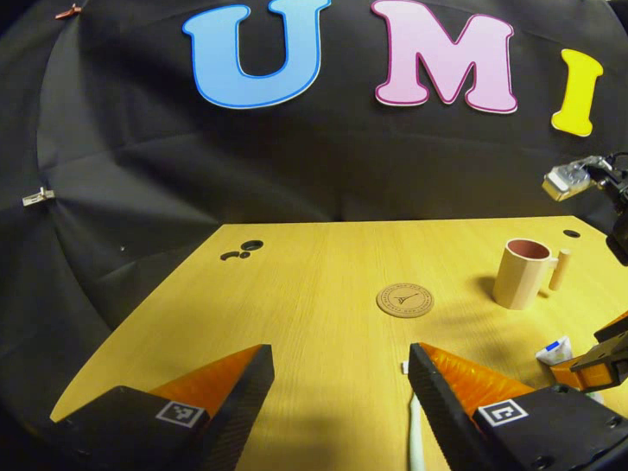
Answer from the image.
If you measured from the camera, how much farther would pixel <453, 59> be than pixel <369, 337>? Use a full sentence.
Relative to pixel <369, 337>, pixel <453, 59> is further back by 0.081 m.

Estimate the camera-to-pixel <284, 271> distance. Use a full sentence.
The depth of pixel <284, 271> is 0.533 m.

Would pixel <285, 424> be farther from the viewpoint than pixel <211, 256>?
No.

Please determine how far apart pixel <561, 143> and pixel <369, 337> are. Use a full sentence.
Going straight from pixel <561, 143> to pixel <369, 337> covers 0.766 m.

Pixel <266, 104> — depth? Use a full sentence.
Pixel <266, 104> has a depth from the camera of 0.529 m.

